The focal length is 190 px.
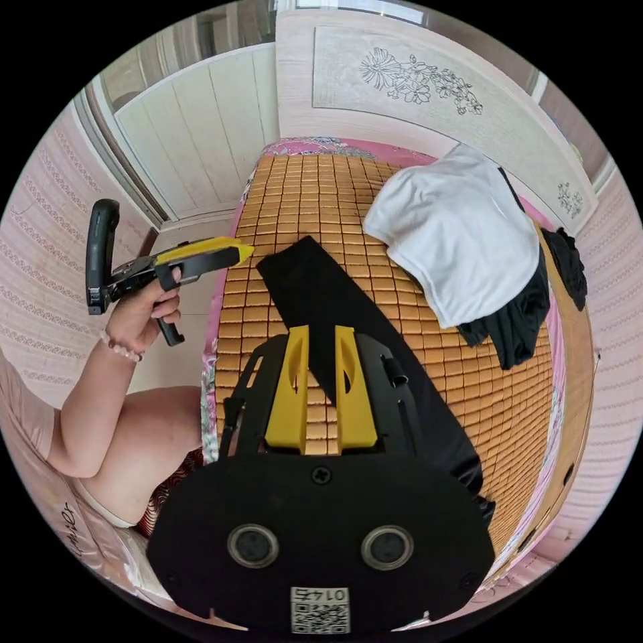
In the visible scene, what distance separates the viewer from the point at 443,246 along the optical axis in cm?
23.2

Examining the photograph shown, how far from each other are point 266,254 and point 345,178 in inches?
13.82

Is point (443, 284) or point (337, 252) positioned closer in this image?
point (443, 284)

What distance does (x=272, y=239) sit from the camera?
1.288 feet

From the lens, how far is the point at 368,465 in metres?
0.045

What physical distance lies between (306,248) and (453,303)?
1.002ft

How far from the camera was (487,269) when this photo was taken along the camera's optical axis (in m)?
0.217

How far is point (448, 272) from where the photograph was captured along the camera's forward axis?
9.76 inches

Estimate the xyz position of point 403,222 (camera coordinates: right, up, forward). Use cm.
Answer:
(13.4, 17.1, 26.6)

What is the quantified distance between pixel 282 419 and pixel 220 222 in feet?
5.226

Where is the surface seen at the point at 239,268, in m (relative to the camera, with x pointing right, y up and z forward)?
(-0.180, 0.123, 0.371)

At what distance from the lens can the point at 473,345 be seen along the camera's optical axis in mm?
339

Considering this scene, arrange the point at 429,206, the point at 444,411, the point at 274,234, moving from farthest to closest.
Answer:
the point at 274,234
the point at 444,411
the point at 429,206

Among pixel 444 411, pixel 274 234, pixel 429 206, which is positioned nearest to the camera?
pixel 429 206

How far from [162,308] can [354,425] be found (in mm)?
301

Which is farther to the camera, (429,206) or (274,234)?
(274,234)

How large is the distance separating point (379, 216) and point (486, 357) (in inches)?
15.68

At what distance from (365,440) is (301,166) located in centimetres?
69.6

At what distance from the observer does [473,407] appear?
314mm

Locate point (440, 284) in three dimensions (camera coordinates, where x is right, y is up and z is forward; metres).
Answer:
(0.191, 0.068, 0.265)

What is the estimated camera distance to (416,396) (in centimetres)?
31.4

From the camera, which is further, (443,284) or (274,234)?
(274,234)

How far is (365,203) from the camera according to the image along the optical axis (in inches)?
17.07
